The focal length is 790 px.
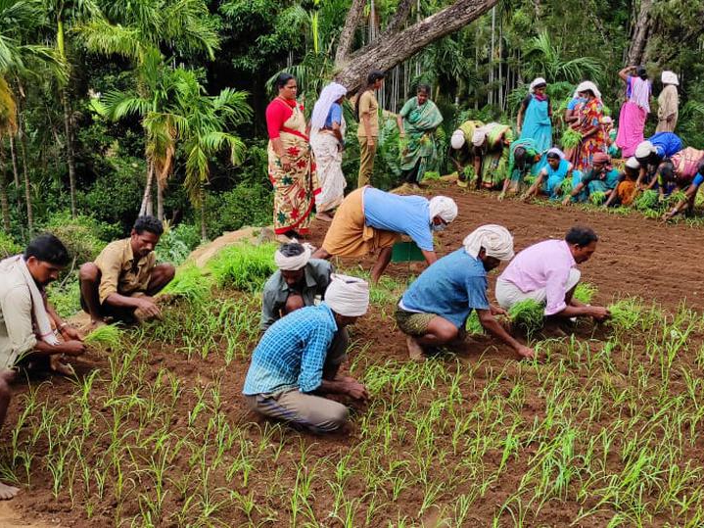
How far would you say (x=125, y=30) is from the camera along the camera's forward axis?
396 inches

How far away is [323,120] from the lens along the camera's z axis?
8.02m

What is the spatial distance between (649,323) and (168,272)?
338cm

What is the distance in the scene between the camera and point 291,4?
44.8 ft

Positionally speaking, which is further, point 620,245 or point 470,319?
point 620,245

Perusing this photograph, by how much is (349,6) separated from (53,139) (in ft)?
17.5

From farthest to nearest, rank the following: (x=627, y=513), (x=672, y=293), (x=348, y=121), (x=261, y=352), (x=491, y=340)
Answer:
(x=348, y=121) > (x=672, y=293) > (x=491, y=340) > (x=261, y=352) > (x=627, y=513)

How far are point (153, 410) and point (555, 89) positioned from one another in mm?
10994

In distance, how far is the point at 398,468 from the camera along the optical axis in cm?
382

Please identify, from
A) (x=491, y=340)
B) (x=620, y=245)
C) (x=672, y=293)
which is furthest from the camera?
(x=620, y=245)

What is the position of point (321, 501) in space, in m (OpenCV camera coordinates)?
(-0.13, 1.07, 3.56)

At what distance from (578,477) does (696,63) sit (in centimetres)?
1214

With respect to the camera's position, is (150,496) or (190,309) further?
(190,309)

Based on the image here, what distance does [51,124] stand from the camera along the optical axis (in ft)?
42.4

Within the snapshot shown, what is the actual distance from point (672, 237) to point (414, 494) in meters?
5.48

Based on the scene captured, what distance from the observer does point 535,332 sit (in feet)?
17.1

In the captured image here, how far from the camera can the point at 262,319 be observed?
16.6 feet

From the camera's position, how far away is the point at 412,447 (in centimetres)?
400

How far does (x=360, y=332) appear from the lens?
5.39m

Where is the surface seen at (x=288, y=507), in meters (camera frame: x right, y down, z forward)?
(-0.28, 1.08, 3.52)

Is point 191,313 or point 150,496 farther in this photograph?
point 191,313

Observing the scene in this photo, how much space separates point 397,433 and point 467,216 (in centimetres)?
516

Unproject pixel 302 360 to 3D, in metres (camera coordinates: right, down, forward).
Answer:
(-0.25, 0.48, 4.00)
